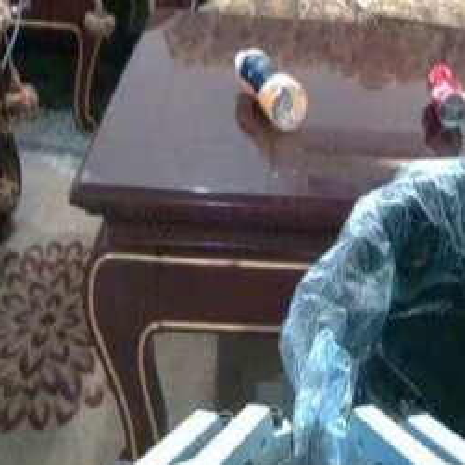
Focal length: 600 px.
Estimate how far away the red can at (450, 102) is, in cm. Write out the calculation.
Physical span ~ 11.9 cm
Endpoints: (433, 68), (461, 124)
Span in the image = sqrt((461 - 433)**2 + (124 - 68)**2) = 63 px
Distance = focal length * physical span / span in the image = 600 * 11.9 / 63 = 113.3 cm
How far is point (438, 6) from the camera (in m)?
2.047
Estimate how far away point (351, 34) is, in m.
1.519
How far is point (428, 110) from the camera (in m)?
1.164
